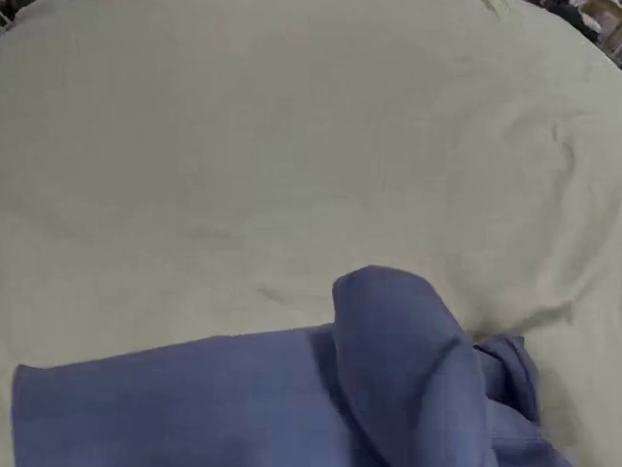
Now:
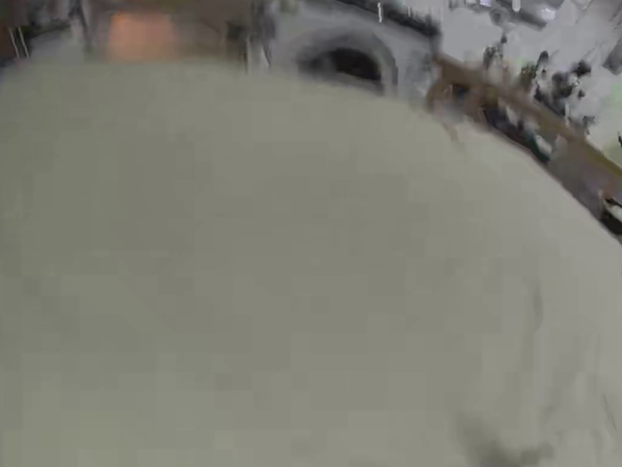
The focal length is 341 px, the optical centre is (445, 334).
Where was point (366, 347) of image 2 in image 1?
[361, 195]
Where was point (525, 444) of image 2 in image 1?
[542, 304]
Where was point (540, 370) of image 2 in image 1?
[564, 229]
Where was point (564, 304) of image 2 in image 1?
[598, 167]
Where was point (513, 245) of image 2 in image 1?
[542, 103]
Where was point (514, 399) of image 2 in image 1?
[530, 255]
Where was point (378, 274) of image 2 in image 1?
[380, 123]
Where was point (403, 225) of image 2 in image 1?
[413, 77]
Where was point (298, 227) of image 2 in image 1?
[293, 86]
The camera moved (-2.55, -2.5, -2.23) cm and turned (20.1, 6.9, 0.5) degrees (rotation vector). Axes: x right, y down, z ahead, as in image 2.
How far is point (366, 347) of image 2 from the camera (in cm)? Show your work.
Same point in image 1: (361, 195)
Lens distortion: too large to triangulate
Estimated depth ≈ 24.6 cm
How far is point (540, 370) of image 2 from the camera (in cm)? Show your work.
Same point in image 1: (564, 229)
Lens distortion: too large to triangulate
Estimated depth ≈ 33.2 cm
